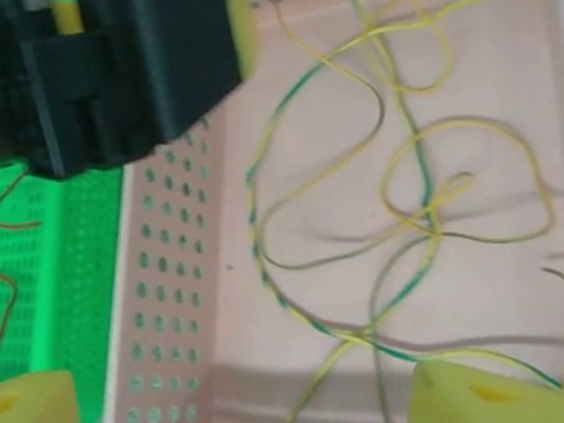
From the end effector fingertips to the salmon-pink basket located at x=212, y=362 it is 0.28m.
